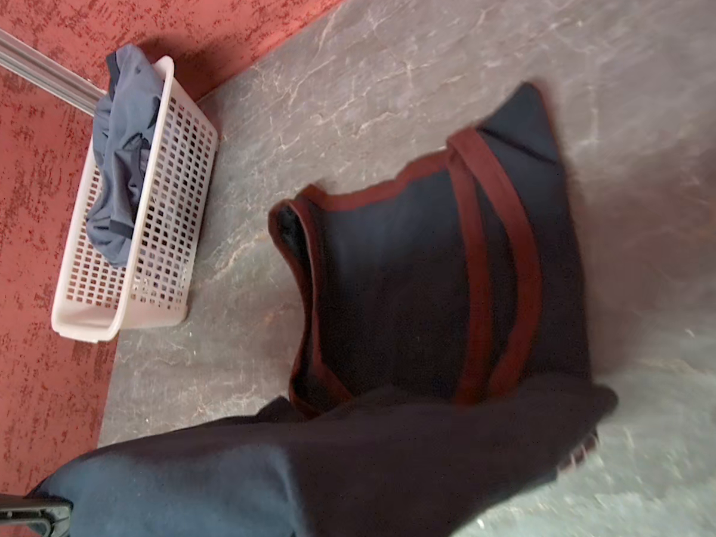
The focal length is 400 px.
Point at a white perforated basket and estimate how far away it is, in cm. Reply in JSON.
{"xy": [92, 281], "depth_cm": 63.8}
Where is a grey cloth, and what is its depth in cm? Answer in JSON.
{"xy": [128, 107], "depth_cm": 52.0}
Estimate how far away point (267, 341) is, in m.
0.452
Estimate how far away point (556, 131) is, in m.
0.283
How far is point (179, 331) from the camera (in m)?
0.588
